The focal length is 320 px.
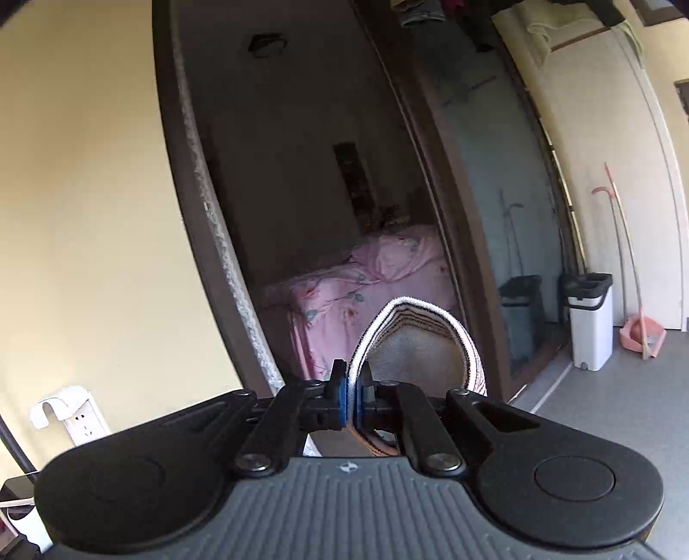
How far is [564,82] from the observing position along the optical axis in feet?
3.389

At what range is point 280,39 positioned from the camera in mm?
2246

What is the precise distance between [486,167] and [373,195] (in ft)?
8.033

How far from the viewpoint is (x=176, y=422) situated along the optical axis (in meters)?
0.067

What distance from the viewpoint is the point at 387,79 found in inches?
37.29

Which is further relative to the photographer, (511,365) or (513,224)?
(513,224)

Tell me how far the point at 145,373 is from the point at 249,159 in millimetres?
2981

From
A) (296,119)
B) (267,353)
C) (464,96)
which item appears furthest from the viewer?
(296,119)

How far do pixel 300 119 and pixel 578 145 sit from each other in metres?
2.647

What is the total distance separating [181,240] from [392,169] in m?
3.285

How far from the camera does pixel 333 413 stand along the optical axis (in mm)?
93

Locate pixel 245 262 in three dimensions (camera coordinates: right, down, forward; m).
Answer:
(-1.015, -0.279, 2.991)

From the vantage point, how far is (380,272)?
1459 mm

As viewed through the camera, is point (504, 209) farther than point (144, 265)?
Yes

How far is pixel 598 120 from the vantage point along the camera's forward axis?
978 mm

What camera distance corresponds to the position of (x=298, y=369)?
4.544ft

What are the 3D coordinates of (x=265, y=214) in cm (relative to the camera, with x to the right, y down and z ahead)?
(-84.9, -77.3, 310.2)

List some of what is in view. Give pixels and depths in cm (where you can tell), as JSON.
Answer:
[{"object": "pink dustpan", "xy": [641, 337]}, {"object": "white bin", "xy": [589, 319], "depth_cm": 104.2}, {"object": "striped cuff", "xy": [413, 315]}]
